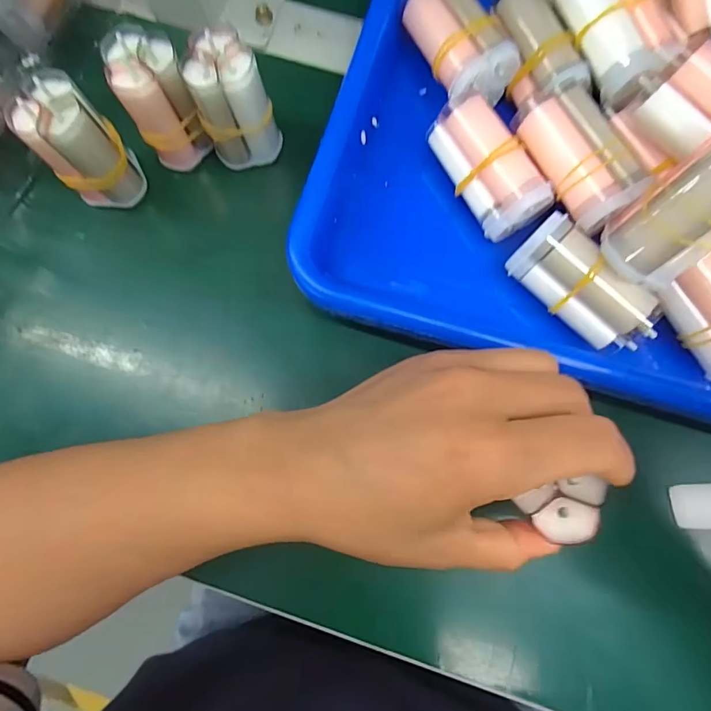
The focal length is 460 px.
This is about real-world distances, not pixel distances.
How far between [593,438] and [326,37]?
0.912 ft

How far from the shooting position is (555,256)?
0.207 m

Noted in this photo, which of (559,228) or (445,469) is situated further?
(559,228)

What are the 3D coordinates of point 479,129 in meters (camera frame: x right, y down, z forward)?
(0.057, -0.104, 0.213)

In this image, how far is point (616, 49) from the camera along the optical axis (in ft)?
0.673

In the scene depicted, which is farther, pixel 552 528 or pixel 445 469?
pixel 552 528

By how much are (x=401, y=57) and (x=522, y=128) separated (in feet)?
0.276

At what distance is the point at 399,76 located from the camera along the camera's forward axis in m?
0.252

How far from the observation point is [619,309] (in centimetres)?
20.3

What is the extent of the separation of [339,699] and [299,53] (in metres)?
0.354

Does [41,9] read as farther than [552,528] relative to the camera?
Yes

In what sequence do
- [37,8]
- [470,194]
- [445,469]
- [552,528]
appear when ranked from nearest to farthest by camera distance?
[445,469], [552,528], [470,194], [37,8]

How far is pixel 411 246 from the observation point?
250 mm

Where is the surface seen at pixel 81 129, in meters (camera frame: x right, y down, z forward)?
(-0.124, -0.102, 0.208)

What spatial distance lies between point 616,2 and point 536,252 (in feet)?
0.387

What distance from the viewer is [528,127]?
21.4 cm

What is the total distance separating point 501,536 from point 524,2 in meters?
0.251

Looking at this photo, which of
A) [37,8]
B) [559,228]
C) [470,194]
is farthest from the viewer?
[37,8]

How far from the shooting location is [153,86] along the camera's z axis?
212mm

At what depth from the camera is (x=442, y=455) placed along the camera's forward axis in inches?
5.40

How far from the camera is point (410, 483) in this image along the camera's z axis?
141mm

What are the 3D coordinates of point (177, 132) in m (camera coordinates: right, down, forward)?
(-0.093, -0.117, 0.241)

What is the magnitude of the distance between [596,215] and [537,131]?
4.8 cm
